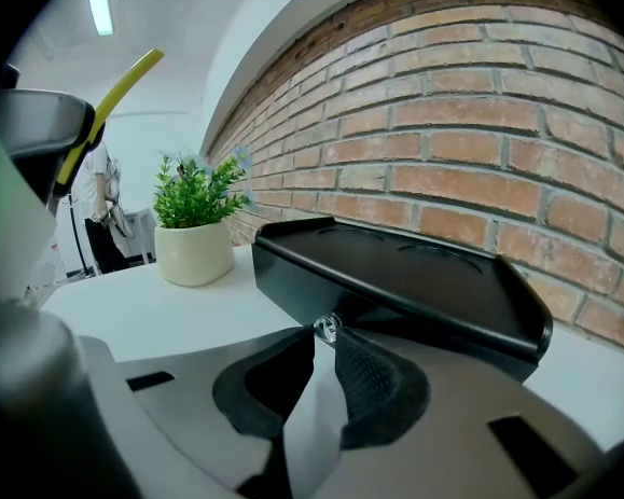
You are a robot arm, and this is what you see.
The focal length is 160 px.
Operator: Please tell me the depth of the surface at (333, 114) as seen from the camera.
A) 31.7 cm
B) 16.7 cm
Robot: A
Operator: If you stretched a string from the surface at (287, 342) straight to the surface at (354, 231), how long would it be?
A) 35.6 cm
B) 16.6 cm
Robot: B
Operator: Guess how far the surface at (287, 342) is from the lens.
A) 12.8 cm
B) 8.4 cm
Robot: B
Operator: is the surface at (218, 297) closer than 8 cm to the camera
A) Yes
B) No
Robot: B
